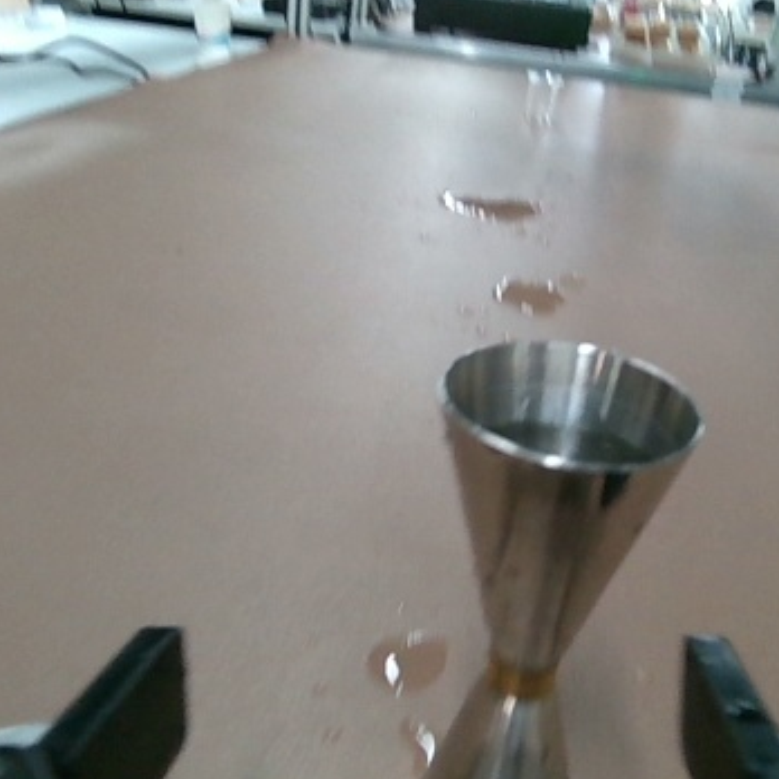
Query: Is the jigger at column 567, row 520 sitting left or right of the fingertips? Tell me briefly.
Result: Hmm, right.
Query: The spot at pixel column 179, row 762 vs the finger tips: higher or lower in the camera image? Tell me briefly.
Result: In the camera image, the spot at pixel column 179, row 762 appears lower than the finger tips.
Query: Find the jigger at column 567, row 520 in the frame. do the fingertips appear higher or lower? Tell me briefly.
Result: The fingertips are lower in the frame.
